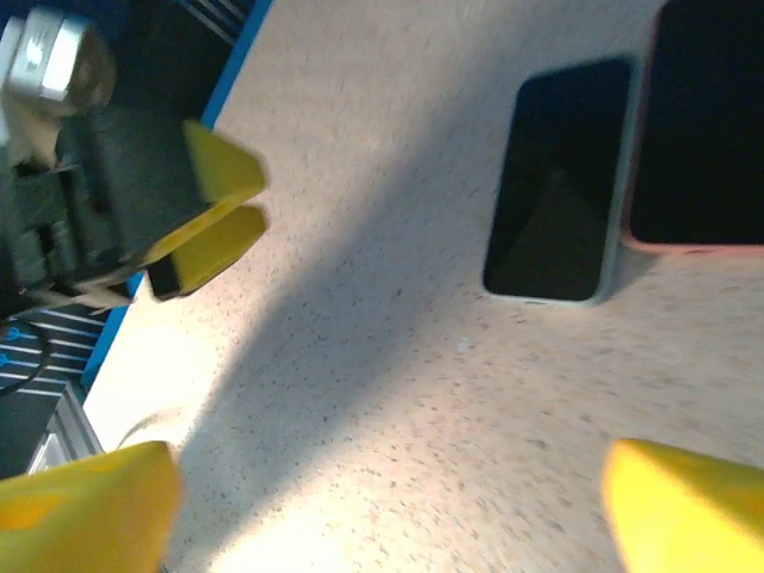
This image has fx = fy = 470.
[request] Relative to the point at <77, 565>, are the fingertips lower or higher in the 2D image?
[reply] higher
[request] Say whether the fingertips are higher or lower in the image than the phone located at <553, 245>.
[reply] lower
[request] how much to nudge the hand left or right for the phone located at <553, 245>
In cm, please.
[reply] right by 9.1 cm
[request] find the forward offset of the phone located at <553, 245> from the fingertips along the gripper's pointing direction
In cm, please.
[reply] 17.5 cm
